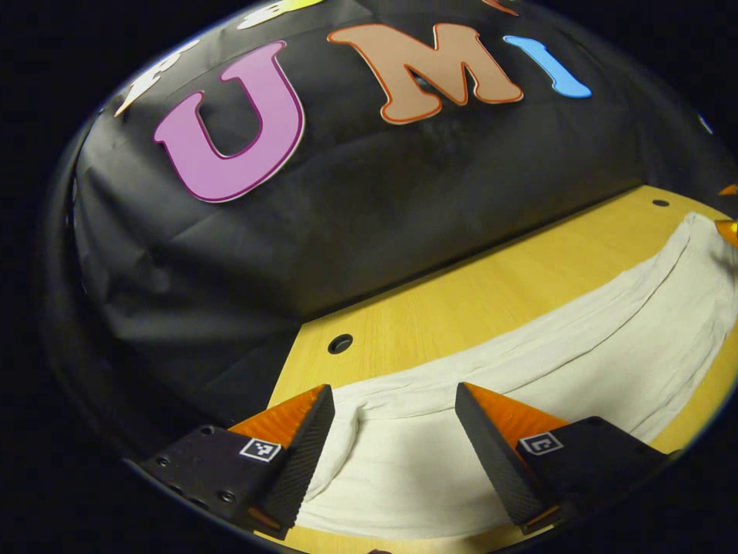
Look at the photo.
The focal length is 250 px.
Question: I need to know: is pixel <382, 363> nearer the camera than pixel <260, 248> is?
Answer: yes

Question: how far between pixel <538, 158> and pixel <260, 248>
Give it in centimetres. Number only.
Answer: 56.5

Question: camera to pixel <588, 236> distance pls
Give it in centimetres. Number only.
Answer: 33.8

Question: Tell me: pixel <255, 306> or pixel <538, 158>, which is nearer the camera?
Answer: pixel <538, 158>

Question: What depth would a depth sensor at the camera report for pixel <547, 290>? Give it in centimetres. Number only.
Answer: 29.3

Question: the depth at pixel <456, 312>? Give it in centimetres. Number only.
Answer: 36.3

